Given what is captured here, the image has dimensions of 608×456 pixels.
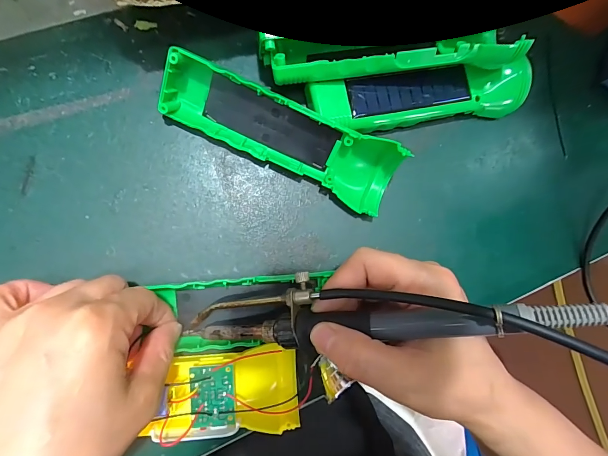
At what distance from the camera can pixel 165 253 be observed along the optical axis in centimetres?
22.8

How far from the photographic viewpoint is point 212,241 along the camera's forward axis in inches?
9.21

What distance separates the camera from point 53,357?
0.14 m

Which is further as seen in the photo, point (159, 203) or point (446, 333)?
point (159, 203)

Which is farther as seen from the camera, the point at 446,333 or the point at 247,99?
the point at 247,99

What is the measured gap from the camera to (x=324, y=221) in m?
0.25

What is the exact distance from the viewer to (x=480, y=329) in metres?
0.15

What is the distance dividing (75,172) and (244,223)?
0.377 feet

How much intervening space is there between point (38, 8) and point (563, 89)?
1.313ft

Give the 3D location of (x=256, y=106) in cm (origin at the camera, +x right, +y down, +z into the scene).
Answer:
(-3.2, -8.3, 22.8)

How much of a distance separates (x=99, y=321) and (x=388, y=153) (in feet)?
0.65

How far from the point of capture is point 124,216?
8.88 inches

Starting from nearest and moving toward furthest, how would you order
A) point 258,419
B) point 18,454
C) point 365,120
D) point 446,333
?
point 18,454 < point 446,333 < point 258,419 < point 365,120

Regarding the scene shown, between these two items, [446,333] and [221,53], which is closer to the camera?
[446,333]

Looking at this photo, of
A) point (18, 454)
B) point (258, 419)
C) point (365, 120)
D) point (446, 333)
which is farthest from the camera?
point (365, 120)

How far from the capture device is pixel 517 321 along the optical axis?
0.14 m

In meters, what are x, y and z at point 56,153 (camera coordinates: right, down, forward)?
(-0.163, -0.049, 0.222)

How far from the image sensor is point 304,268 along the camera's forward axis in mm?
243

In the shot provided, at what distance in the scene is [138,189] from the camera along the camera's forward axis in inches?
8.96

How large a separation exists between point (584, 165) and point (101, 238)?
1.245ft

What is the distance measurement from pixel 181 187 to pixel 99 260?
71 mm

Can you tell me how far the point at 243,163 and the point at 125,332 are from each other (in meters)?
0.13

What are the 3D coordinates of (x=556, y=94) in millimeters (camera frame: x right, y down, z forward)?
(212, -112, 282)
